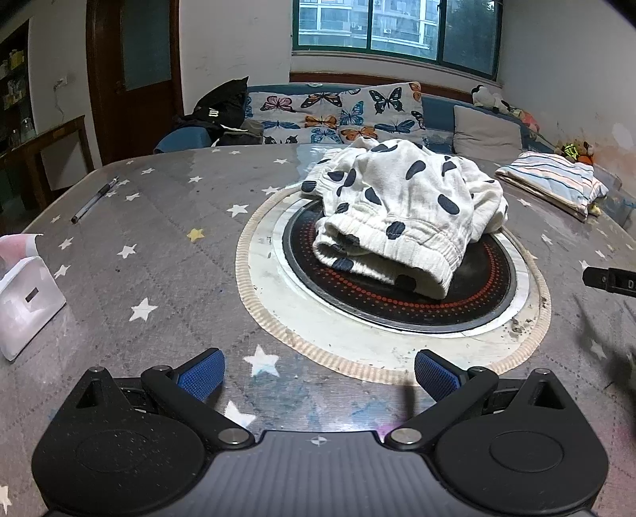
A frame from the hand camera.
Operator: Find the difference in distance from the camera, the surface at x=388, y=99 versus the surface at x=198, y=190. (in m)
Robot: 1.264
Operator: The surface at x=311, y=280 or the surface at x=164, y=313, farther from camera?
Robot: surface at x=311, y=280
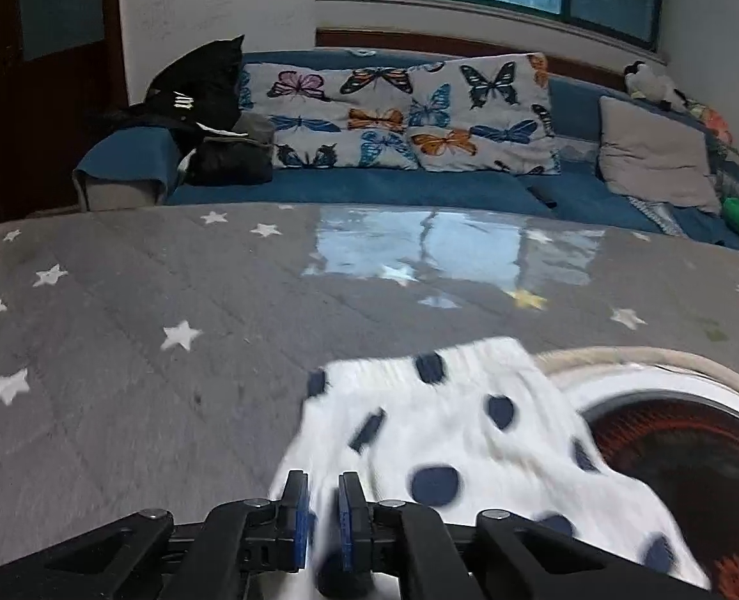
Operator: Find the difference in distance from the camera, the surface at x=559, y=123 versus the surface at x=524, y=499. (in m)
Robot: 1.595
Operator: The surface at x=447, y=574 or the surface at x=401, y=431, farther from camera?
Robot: surface at x=401, y=431
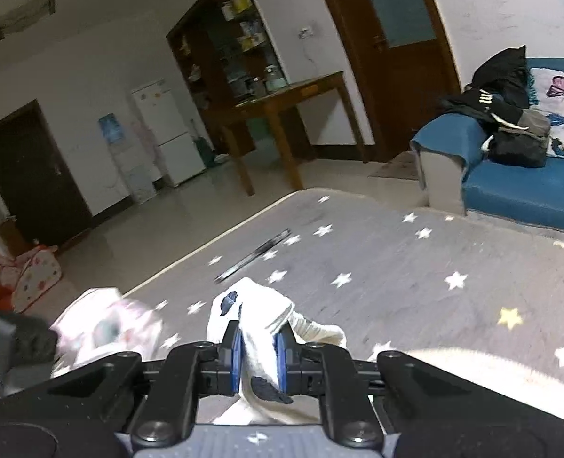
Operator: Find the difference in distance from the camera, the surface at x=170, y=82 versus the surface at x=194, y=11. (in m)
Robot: 1.038
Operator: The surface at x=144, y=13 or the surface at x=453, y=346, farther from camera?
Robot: surface at x=144, y=13
